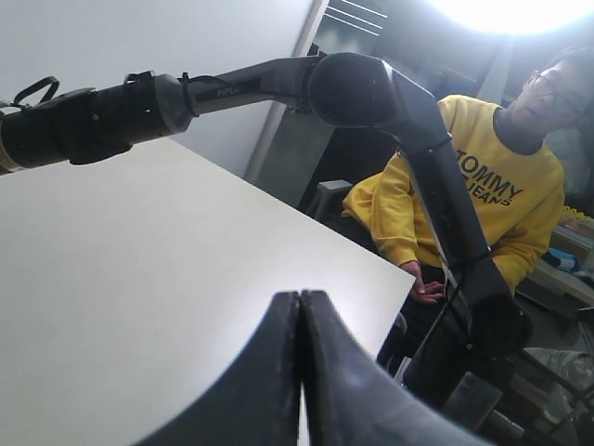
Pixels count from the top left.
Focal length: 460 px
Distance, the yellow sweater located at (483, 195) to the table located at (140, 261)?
roughly 36.6 inches
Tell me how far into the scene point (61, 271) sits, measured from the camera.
roughly 19.7 inches
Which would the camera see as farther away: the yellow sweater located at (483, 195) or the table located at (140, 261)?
the yellow sweater
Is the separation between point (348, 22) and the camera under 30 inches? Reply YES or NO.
NO
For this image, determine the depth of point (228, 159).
roughly 60.0 inches
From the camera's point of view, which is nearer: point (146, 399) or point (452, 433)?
point (452, 433)
